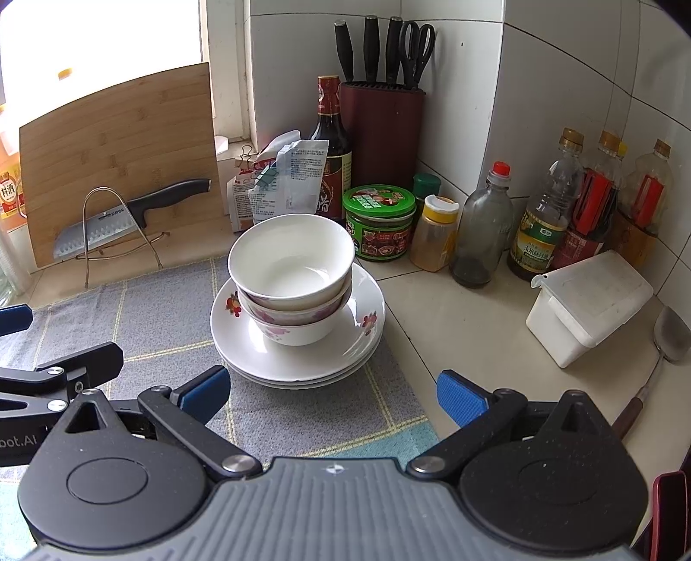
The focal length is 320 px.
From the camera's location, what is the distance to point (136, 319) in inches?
13.60

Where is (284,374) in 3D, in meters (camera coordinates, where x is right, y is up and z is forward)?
(-0.043, -0.069, 0.273)

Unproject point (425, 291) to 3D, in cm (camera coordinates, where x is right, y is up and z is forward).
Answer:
(11.7, 0.4, 39.9)

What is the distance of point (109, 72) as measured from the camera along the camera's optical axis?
0.418 metres

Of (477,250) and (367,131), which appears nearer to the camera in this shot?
(477,250)

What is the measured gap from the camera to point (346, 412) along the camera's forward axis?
26.8cm

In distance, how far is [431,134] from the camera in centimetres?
43.3

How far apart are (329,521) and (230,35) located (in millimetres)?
661

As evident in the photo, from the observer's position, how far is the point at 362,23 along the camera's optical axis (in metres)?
0.395

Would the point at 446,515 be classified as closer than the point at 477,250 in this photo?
Yes

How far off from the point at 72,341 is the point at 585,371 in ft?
2.091

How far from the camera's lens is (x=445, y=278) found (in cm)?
42.1

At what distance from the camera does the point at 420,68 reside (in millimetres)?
372

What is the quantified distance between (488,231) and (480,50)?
24.1 centimetres

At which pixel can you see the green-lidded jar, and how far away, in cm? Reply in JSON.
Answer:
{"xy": [380, 222], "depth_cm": 40.7}

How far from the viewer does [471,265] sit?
0.390 meters

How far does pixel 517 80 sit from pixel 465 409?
0.404 meters

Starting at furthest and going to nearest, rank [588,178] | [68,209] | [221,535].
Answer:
[68,209]
[588,178]
[221,535]
